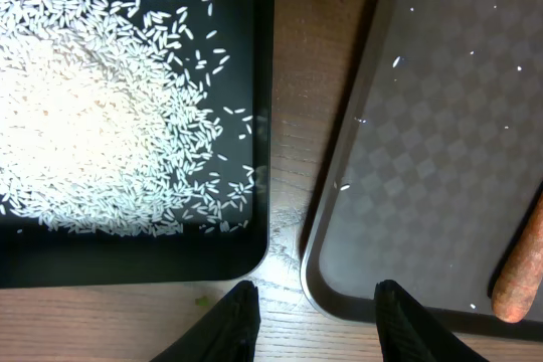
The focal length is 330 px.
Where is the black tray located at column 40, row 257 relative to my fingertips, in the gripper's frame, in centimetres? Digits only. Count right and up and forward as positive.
-16.2, -5.3, 8.1
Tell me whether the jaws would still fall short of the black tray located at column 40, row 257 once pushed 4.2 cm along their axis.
Yes
